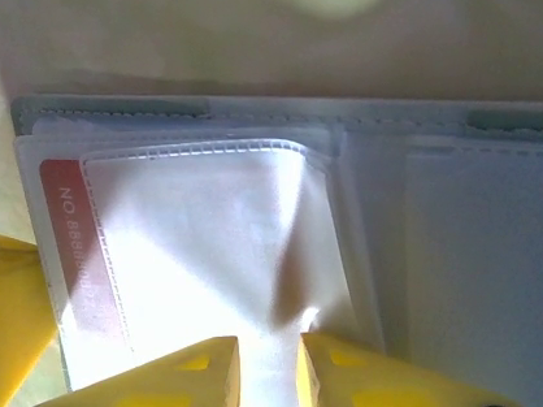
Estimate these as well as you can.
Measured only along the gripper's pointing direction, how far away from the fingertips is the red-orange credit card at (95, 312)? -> 1.9 centimetres
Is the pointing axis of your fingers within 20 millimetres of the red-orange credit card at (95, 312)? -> no
